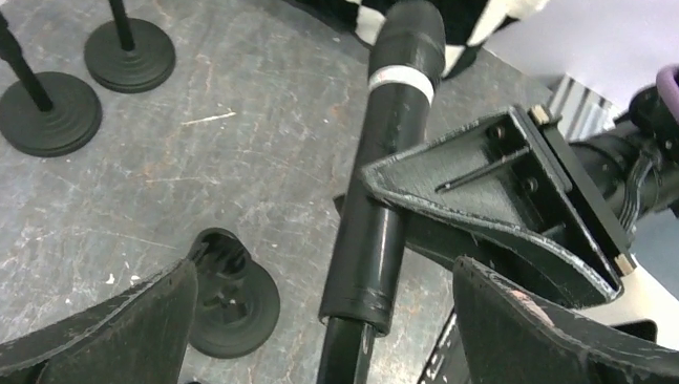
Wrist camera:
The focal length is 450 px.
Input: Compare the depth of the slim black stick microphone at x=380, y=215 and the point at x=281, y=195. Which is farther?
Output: point at x=281, y=195
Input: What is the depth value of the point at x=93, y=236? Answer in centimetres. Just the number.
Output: 49.6
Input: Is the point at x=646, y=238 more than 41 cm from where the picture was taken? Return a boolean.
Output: true
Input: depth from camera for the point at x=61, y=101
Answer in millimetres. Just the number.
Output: 528
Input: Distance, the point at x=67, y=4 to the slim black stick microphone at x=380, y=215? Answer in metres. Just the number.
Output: 0.612
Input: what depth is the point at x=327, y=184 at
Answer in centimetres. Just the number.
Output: 58.6
